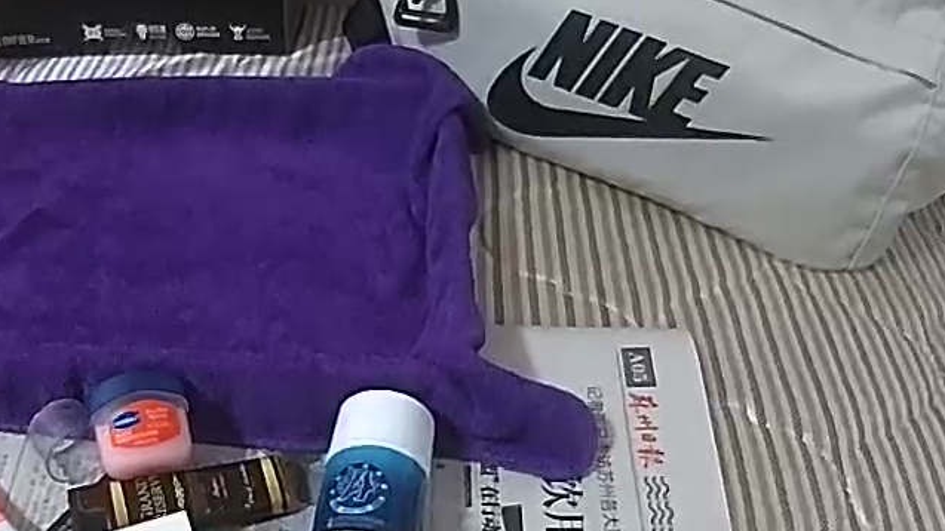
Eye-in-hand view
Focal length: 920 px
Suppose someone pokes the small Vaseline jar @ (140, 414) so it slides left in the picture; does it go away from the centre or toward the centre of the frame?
away from the centre
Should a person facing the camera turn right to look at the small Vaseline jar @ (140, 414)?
yes
